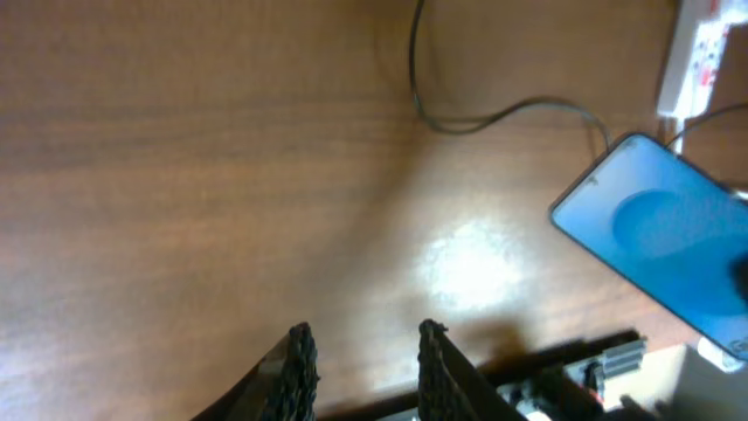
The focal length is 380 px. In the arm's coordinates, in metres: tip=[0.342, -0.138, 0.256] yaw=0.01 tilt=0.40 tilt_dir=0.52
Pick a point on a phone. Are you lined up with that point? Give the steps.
Phone: pixel (645, 211)
Going straight down, the gripper lands at: (268, 173)
Gap right in the image ≈ 0.204 m
Gap up in the image ≈ -0.001 m
Image right, in the arm's axes = (cos(yaw), sin(yaw)) = (cos(0.01), sin(0.01)) = (1.000, 0.010)
Image up, in the arm's axes = (-sin(yaw), cos(yaw)) = (-0.010, 1.000)
Move = gap right * image right + gap up * image up = 0.204 * (1.000, 0.010) + (-0.001) * (-0.010, 1.000) = (0.204, 0.001) m
Goal = tip + move = (0.342, -0.138) + (0.204, 0.001) = (0.546, -0.137) m
Distance to move = sqrt(0.204^2 + 0.001^2) = 0.204 m
Lined up (within 0.02 m)? 0.204 >= 0.02, so no
